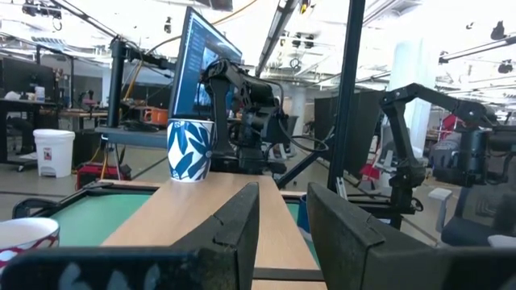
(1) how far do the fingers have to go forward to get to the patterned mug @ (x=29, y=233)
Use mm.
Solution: 168 millimetres
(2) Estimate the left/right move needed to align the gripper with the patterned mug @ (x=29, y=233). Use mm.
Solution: Left 299 millimetres
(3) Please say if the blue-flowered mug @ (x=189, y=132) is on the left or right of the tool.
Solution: Left
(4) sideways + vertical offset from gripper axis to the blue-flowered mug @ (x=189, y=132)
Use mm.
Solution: Left 129 millimetres, then down 69 millimetres
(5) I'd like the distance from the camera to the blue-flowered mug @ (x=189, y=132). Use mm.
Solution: 433 millimetres
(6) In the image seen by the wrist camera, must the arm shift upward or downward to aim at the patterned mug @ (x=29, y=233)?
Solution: Down
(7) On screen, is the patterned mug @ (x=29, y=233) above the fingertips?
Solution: No
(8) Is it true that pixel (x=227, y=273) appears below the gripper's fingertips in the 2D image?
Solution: Yes
